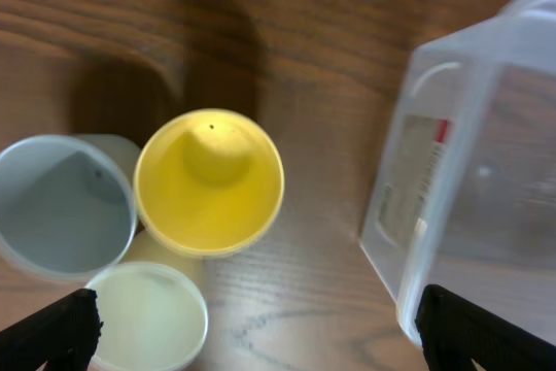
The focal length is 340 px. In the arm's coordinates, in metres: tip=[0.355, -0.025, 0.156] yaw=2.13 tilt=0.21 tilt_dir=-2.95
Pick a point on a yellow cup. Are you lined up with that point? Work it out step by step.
Yellow cup: pixel (209, 170)
Going straight down, the gripper lands at: (234, 176)
Gap right in the image ≈ -0.019 m
Gap up in the image ≈ 0.004 m
Image right, in the arm's axes = (cos(yaw), sin(yaw)) = (cos(2.13), sin(2.13)) = (-0.531, 0.848)
Image up, in the arm's axes = (-sin(yaw), cos(yaw)) = (-0.848, -0.531)
Move = gap right × image right + gap up × image up = -0.019 × (-0.531, 0.848) + 0.004 × (-0.848, -0.531) = (0.007, -0.018) m
Target = tip + move = (0.355, -0.025) + (0.007, -0.018) = (0.362, -0.043) m
Length of the move = √(0.007² + (-0.018)²) = 0.019 m
Lined up (within 0.02 m)? 0.019 < 0.02, so yes
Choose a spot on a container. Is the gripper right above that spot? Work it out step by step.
Container: pixel (470, 231)
Going straight down, the gripper lands at: (234, 176)
Gap right in the image ≈ 0.200 m
Gap up in the image ≈ -0.050 m
Image right, in the arm's axes = (cos(yaw), sin(yaw)) = (cos(2.13), sin(2.13)) = (-0.531, 0.848)
Image up, in the arm's axes = (-sin(yaw), cos(yaw)) = (-0.848, -0.531)
Move = gap right × image right + gap up × image up = 0.200 × (-0.531, 0.848) + (-0.050) × (-0.848, -0.531) = (-0.064, 0.196) m
Target = tip + move = (0.355, -0.025) + (-0.064, 0.196) = (0.291, 0.171) m
Length of the move = √((-0.064)² + 0.196²) = 0.206 m
Lined up (within 0.02 m)? 0.206 ≥ 0.02, so no
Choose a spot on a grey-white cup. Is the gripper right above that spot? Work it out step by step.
Grey-white cup: pixel (56, 204)
Going straight down, the gripper lands at: (234, 176)
Gap right in the image ≈ -0.121 m
Gap up in the image ≈ -0.014 m
Image right, in the arm's axes = (cos(yaw), sin(yaw)) = (cos(2.13), sin(2.13)) = (-0.531, 0.848)
Image up, in the arm's axes = (-sin(yaw), cos(yaw)) = (-0.848, -0.531)
Move = gap right × image right + gap up × image up = -0.121 × (-0.531, 0.848) + (-0.014) × (-0.848, -0.531) = (0.076, -0.095) m
Target = tip + move = (0.355, -0.025) + (0.076, -0.095) = (0.431, -0.120) m
Length of the move = √(0.076² + (-0.095)²) = 0.122 m
Lined up (within 0.02 m)? 0.122 ≥ 0.02, so no
